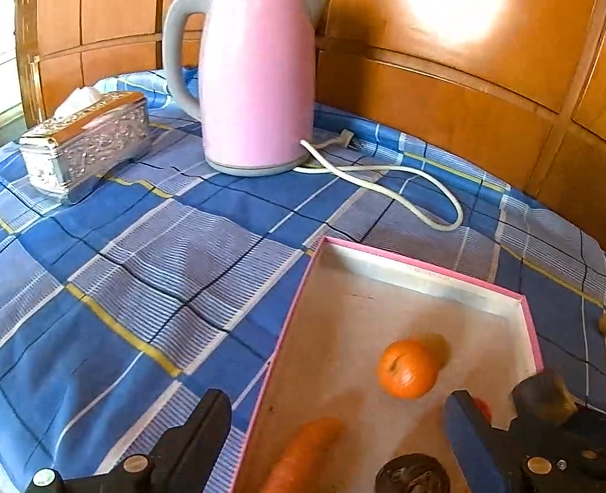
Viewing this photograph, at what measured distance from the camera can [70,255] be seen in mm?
293

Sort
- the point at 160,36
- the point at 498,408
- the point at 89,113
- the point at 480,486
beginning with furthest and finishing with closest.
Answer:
the point at 160,36
the point at 89,113
the point at 498,408
the point at 480,486

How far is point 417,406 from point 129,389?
191mm

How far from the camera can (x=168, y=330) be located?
0.231m

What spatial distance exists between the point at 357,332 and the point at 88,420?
7.82 inches

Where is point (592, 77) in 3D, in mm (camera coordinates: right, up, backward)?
(374, 254, -301)

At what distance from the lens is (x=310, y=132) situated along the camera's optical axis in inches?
17.06

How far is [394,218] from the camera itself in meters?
0.372

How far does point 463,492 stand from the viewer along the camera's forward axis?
15.0 centimetres

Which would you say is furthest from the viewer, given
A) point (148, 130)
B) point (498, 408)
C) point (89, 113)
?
point (148, 130)

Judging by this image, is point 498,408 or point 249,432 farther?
point 498,408

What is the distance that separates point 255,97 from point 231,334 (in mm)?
260

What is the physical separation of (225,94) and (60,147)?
0.206 meters

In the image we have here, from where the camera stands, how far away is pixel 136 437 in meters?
0.165

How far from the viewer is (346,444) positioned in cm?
17.7

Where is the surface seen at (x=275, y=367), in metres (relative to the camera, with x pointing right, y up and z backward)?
(-0.016, -0.069, -0.189)

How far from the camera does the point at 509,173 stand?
1.460 ft

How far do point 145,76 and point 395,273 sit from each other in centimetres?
68.8

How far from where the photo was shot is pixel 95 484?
0.196ft

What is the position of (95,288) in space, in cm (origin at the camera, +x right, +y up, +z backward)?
(-18.3, -2.9, -26.1)

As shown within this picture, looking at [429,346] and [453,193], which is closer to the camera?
[429,346]

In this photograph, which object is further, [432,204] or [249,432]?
[432,204]

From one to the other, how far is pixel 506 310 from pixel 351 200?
204 millimetres
